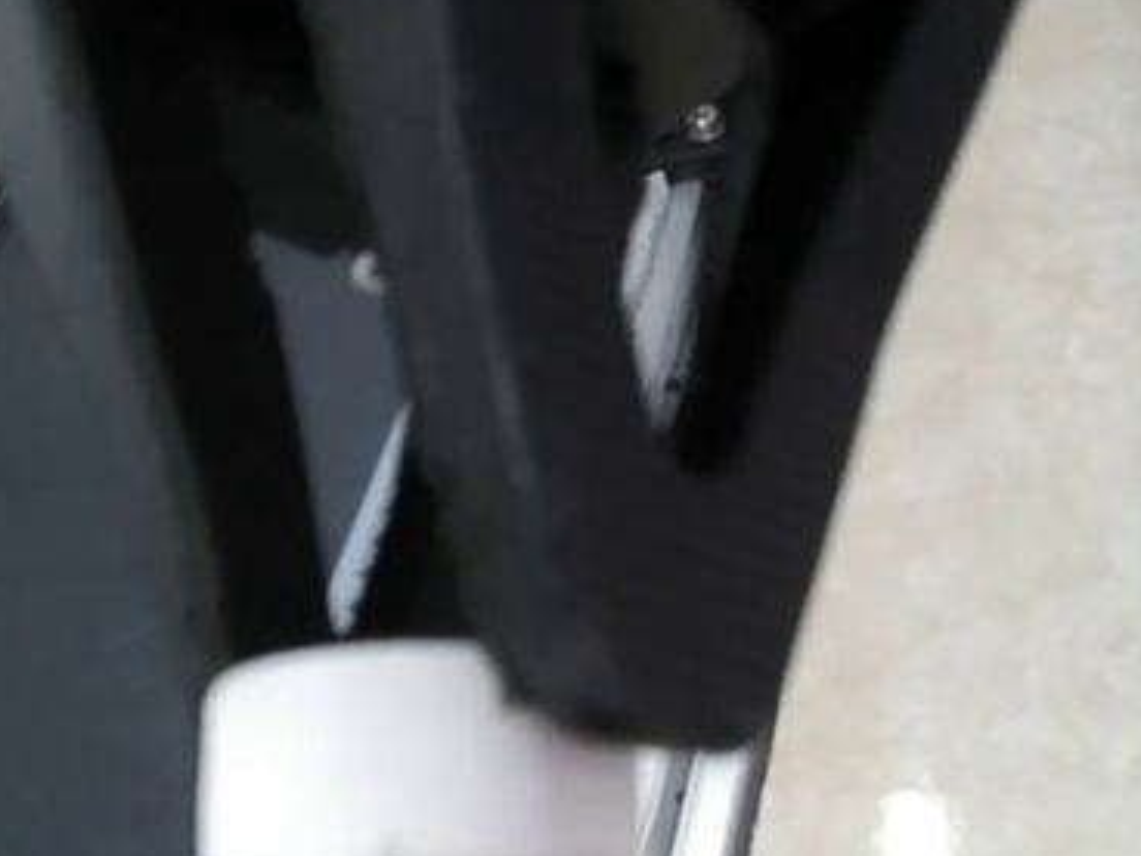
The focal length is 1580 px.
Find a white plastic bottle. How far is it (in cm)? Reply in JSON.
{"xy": [417, 854], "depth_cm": 7.7}
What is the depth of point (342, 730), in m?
0.080
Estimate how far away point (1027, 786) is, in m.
0.287
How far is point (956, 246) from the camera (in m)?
0.407
